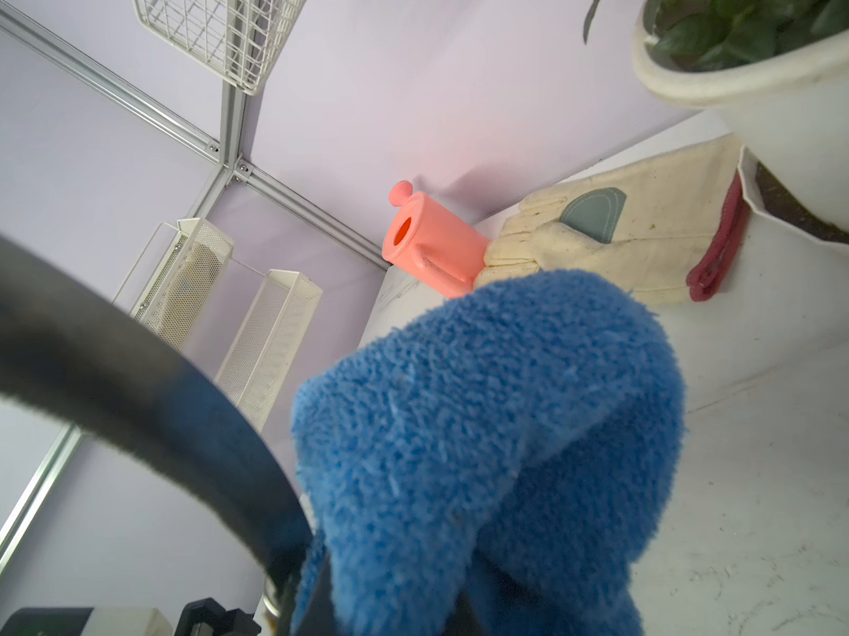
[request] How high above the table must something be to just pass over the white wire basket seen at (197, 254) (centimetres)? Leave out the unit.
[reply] 33.4
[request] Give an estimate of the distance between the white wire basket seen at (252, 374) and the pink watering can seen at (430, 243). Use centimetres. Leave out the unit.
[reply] 34.4
